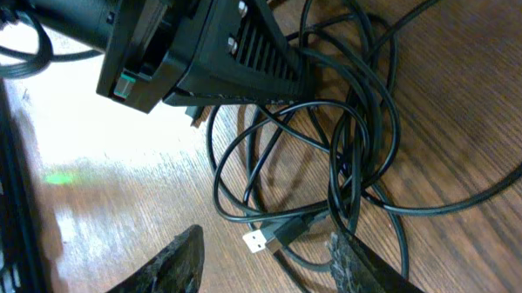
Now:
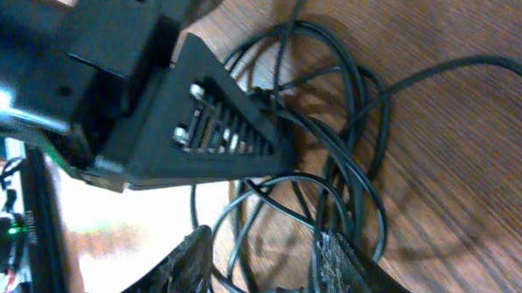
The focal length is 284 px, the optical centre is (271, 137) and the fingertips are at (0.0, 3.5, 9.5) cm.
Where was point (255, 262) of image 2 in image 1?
[267, 191]
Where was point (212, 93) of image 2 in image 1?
[249, 18]
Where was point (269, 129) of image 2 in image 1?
[295, 58]
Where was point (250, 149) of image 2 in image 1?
[278, 73]
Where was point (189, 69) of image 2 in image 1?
out of view
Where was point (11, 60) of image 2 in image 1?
out of view
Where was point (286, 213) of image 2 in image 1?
[302, 138]
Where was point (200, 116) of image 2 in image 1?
[241, 34]
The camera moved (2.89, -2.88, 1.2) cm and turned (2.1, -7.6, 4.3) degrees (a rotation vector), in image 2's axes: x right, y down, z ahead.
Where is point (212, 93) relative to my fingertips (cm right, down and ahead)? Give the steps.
Same point in image 1: (249, 18)
Lens distortion: small
With the camera's turn undone = (249, 18) rotated by (-2.1, 7.6, -4.3) degrees = (278, 31)
Shift in x = 278 − 212 = 66 px
Pixels from centre = 278 − 271 = 7 px
Depth = (focal length × move right − pixels from centre × move ahead) ÷ shift = (284 × 2.89 − 7 × 1.2) ÷ 66 = (820.76 − 8.4) ÷ 66 = 812.36 ÷ 66 = 12.3 cm
Right of the camera = (x − centre x) × depth ÷ focal length = (212 − 271) × 12.3 ÷ 284 = -2.6 cm
Down from the camera = (y − centre y) × depth ÷ focal length = (93 − 137) × 12.3 ÷ 284 = -1.9 cm
Offset = (right, down, depth) − fingertips = (-2.6, -1.9, 12.3) − (0.0, 3.5, 9.5) = (-2.6, -5.4, 2.8) cm
Would the fingertips close on that exact spot? no
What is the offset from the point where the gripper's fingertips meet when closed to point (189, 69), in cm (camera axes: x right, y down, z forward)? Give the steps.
Same point in image 1: out of view, so can't triangulate
Estimated depth ≈ 11.1 cm
Right of the camera = (x − centre x) × depth ÷ focal length = (189 − 271) × 11.1 ÷ 284 = -3.2 cm
Down from the camera = (y − centre y) × depth ÷ focal length = (69 − 137) × 11.1 ÷ 284 = -2.7 cm
Offset = (right, down, depth) − fingertips = (-3.2, -2.7, 11.1) − (0.0, 3.5, 9.5) = (-3.2, -6.2, 1.6) cm
Would the fingertips close on that exact spot? no
